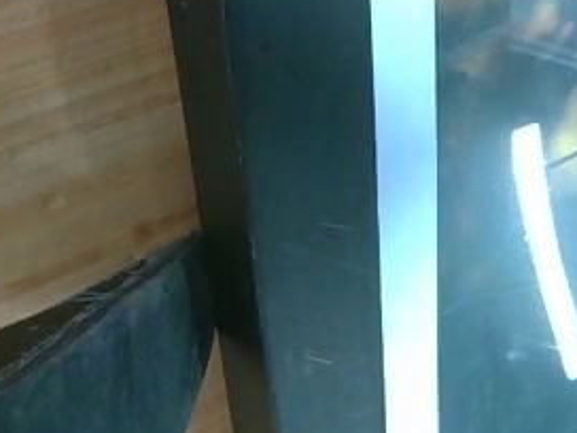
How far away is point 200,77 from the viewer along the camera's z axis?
135 mm

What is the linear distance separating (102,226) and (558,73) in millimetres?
84

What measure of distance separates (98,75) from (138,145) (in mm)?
13

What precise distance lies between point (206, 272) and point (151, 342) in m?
0.026

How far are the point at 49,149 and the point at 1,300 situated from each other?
0.025 metres

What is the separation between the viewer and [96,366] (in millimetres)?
111

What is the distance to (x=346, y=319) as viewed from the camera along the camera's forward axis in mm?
163

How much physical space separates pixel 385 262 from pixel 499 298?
3.6 cm

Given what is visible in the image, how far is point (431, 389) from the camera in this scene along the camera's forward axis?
0.611ft

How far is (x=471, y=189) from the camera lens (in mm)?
166

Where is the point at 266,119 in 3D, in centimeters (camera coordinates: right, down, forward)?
(-0.3, -1.4, 13.5)

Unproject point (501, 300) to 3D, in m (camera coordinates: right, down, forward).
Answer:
(0.044, 0.017, 0.185)

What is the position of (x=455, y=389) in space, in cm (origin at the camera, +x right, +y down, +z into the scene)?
(3.5, 3.6, 19.1)

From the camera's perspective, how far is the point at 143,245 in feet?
0.502

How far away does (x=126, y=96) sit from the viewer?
0.139 meters

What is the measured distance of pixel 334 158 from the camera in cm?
14.5

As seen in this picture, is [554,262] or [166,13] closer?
[166,13]

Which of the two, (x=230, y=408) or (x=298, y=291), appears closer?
(x=298, y=291)

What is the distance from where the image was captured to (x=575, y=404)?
8.60 inches
